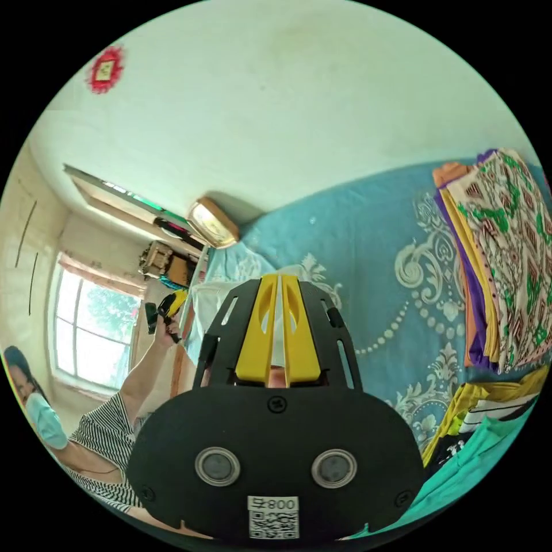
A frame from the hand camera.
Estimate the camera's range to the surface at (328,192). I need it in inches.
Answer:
22.8
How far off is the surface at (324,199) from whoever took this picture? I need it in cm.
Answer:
58.1
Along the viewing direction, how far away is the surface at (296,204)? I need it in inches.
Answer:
27.8
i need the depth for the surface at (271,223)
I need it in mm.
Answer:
817
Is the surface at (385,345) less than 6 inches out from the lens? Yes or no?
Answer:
No
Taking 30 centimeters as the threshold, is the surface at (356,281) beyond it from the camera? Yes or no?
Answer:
Yes
